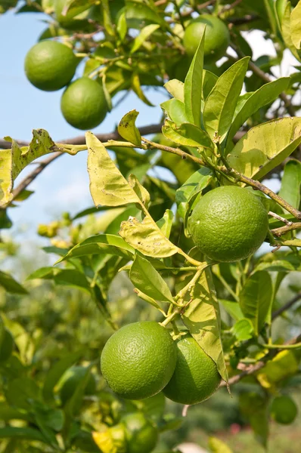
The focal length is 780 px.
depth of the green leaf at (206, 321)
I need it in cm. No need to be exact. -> About 67 centimeters from the camera.
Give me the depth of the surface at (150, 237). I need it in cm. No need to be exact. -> Looks like 66 centimeters.
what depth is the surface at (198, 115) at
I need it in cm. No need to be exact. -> Maybe 67 centimeters.
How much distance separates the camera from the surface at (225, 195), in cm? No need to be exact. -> 63 centimeters.
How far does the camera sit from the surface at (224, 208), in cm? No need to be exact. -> Roughly 62 centimeters.
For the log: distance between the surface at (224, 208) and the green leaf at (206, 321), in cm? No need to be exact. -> They're about 11 centimeters apart.
